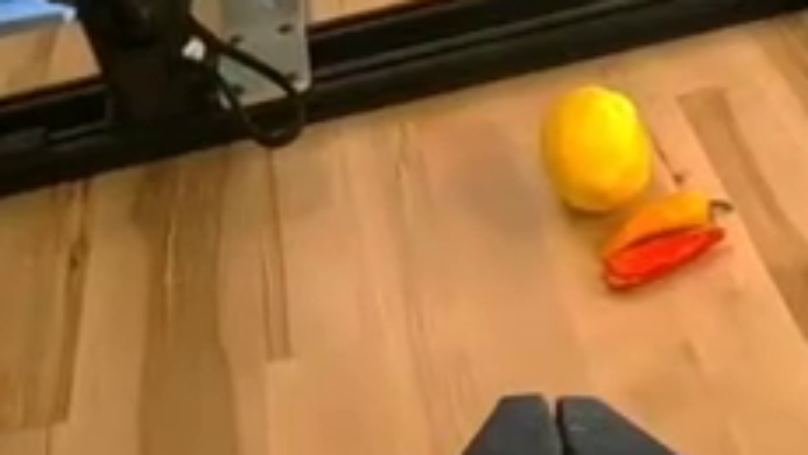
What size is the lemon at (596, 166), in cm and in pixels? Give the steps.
True size ≈ 5.7 cm
Edge pixels: (596, 89), (596, 211)
Apparent size = 211 - 89 = 122 px
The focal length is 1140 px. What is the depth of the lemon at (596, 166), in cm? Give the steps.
Depth = focal length × true size / apparent size = 1140 × 5.7 / 122 = 53.3 cm
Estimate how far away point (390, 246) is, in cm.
54.3
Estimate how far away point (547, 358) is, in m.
0.475
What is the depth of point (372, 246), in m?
0.545
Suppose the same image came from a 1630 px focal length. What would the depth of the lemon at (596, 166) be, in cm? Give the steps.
Depth = focal length × true size / apparent size = 1630 × 5.7 / 122 = 76.2 cm
